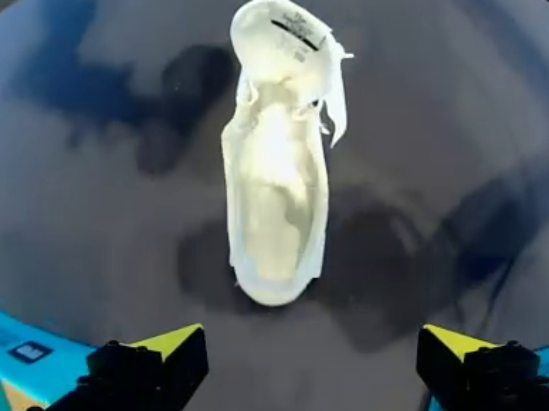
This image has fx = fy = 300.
the shoe measured width (cm) = 7.2
the shoe distance to camera (cm) = 21.5
